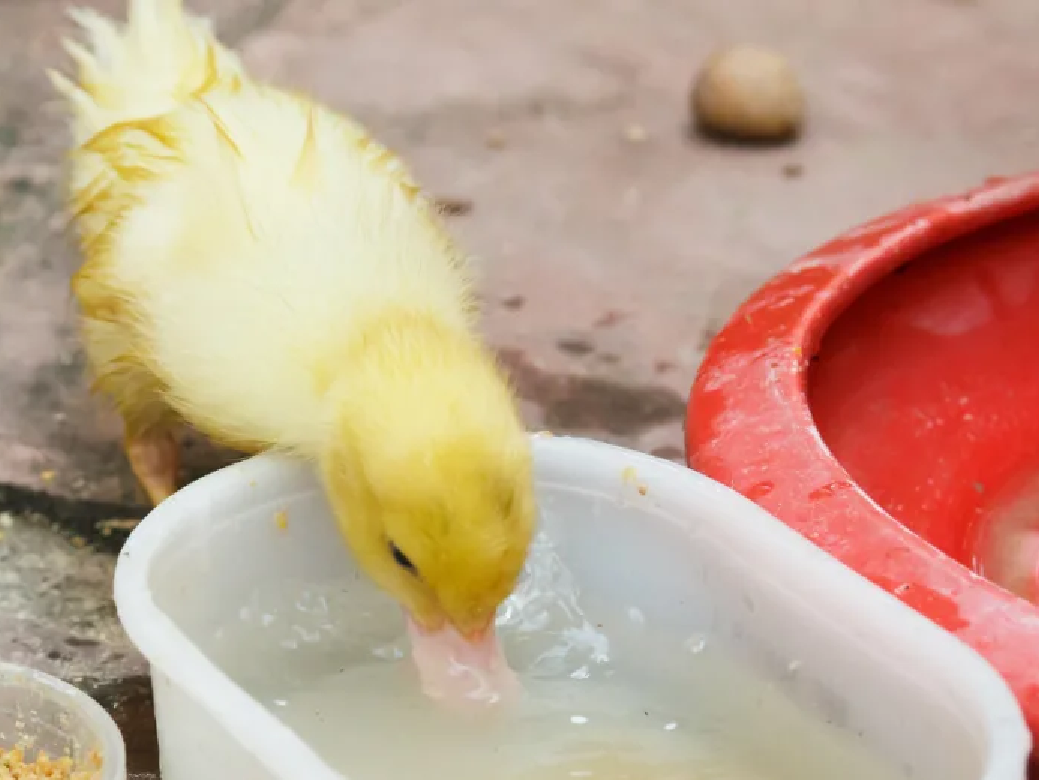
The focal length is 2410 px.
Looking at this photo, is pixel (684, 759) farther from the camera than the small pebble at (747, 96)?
no
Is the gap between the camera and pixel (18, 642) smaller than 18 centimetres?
no
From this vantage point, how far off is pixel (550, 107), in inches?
21.4 inches
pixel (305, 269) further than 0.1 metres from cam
yes
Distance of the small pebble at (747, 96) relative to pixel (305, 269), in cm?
22.7 centimetres
